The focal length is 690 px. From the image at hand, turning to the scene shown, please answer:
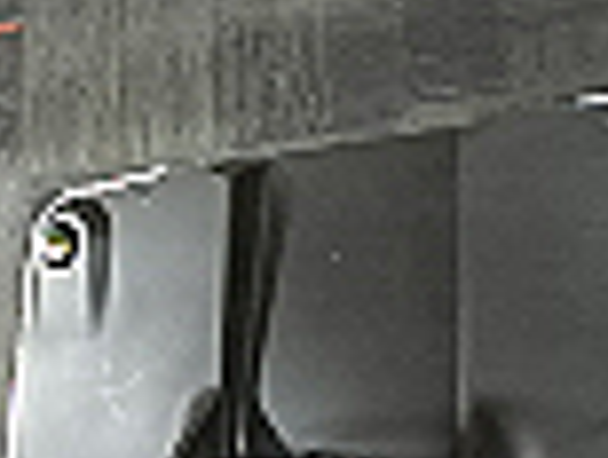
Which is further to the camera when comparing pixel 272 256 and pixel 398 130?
pixel 398 130

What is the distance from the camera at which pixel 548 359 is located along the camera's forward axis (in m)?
0.425

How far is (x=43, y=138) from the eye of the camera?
1.044 metres

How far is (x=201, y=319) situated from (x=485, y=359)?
22.4 cm

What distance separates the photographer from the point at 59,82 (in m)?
1.034

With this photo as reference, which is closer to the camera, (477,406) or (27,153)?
(477,406)

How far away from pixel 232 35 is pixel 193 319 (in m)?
0.470

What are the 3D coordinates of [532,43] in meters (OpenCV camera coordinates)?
(0.236, -0.192, 0.717)

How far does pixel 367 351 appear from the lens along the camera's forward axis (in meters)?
0.503

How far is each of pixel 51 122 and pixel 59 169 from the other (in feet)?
0.256

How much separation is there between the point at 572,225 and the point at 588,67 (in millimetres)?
329

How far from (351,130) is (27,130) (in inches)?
21.60

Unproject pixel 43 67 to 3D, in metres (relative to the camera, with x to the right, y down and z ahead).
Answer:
(-0.405, -0.252, 1.054)

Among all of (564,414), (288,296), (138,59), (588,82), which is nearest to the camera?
(564,414)

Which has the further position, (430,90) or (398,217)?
(430,90)

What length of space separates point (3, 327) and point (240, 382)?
26.04 inches

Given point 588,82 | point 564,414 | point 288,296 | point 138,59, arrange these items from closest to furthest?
point 564,414, point 288,296, point 588,82, point 138,59

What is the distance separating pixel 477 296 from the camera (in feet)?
1.488

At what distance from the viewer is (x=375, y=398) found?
49.5 cm

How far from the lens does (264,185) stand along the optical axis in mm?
565

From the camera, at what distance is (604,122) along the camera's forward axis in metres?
0.430

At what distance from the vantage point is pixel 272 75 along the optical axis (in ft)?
2.829

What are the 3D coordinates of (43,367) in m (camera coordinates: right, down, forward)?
(-0.238, 0.126, 0.625)
